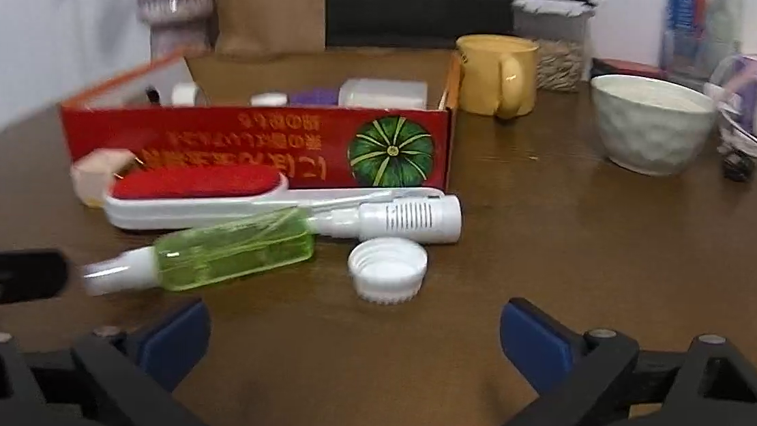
yellow mug position in the image: (x=497, y=74)
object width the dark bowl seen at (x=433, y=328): not visible
